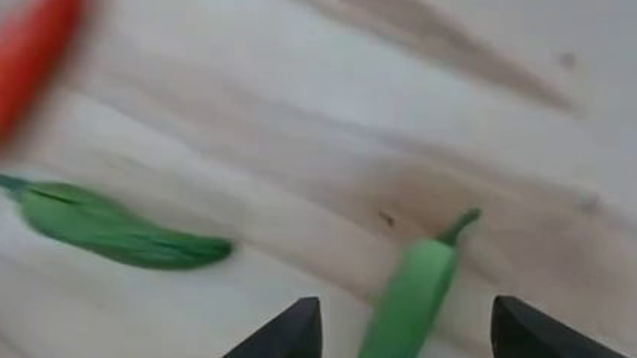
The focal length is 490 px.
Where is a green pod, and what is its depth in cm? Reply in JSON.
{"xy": [113, 227], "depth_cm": 12.7}
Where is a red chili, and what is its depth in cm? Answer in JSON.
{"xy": [15, 61], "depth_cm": 12.3}
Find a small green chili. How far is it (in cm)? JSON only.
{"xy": [403, 333], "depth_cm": 12.7}
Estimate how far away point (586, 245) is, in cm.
12.3
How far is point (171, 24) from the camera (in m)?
0.128
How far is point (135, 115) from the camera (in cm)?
13.1
